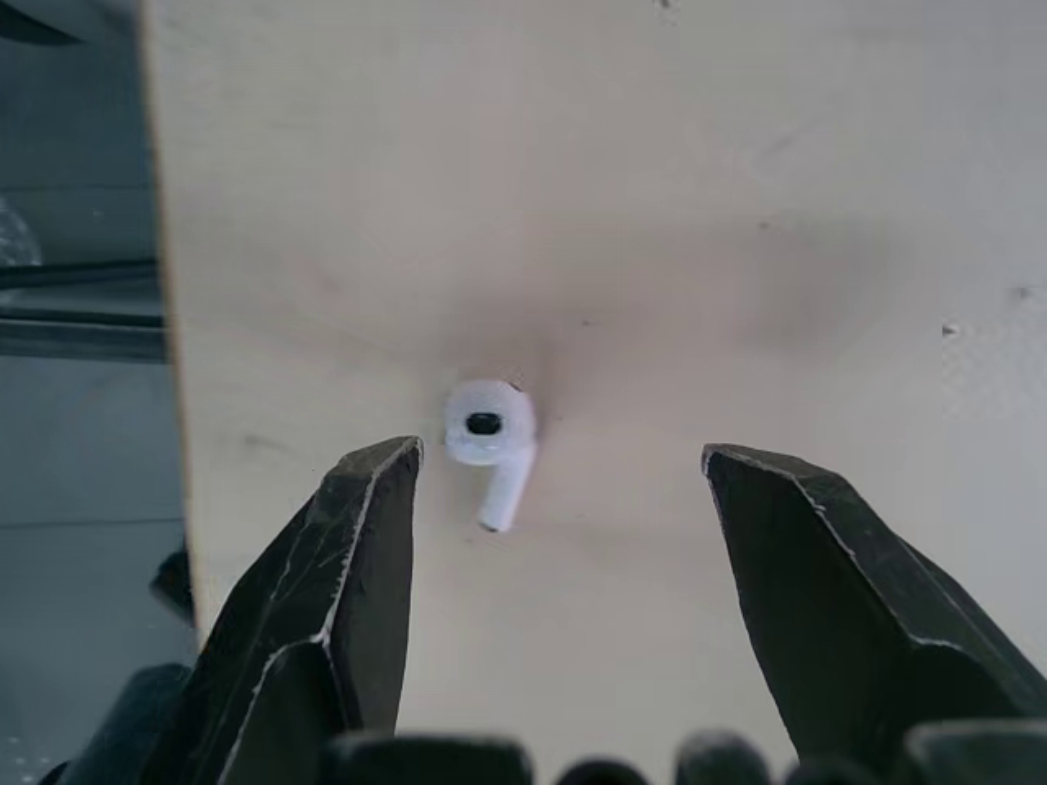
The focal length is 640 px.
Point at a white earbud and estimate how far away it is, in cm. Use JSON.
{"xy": [488, 417], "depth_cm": 11.2}
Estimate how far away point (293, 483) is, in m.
0.12
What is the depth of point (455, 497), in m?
0.12
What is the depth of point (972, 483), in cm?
11.7
